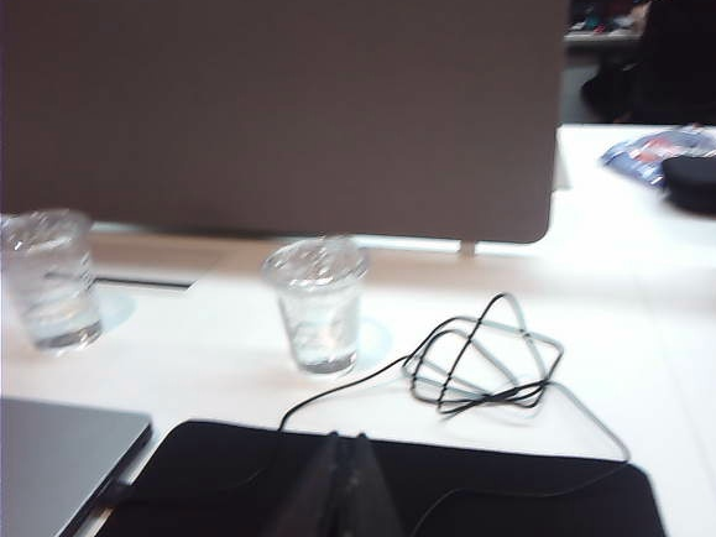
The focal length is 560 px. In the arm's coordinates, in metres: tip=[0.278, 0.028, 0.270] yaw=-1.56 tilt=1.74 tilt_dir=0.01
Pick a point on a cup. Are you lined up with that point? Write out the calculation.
Cup: at (318, 302)
Going straight down, the gripper lands: below the picture
Error right in the picture ≈ -0.070 m
Error up in the picture ≈ 0.333 m
Picture right, in the arm's axes = (cos(yaw), sin(yaw)) = (cos(-1.56), sin(-1.56)) = (0.011, -1.000)
Picture up, in the arm's axes = (-sin(yaw), cos(yaw)) = (1.000, 0.011)
Move = error right × picture right + error up × picture up = -0.070 × (0.011, -1.000) + 0.333 × (1.000, 0.011) = (0.332, 0.074) m
Target = tip + move = (0.278, 0.028) + (0.332, 0.074) = (0.610, 0.102) m
Distance to move = √(0.332² + 0.074²) = 0.340 m
Lined up (within 0.02 m)? 0.340 ≥ 0.02, so no
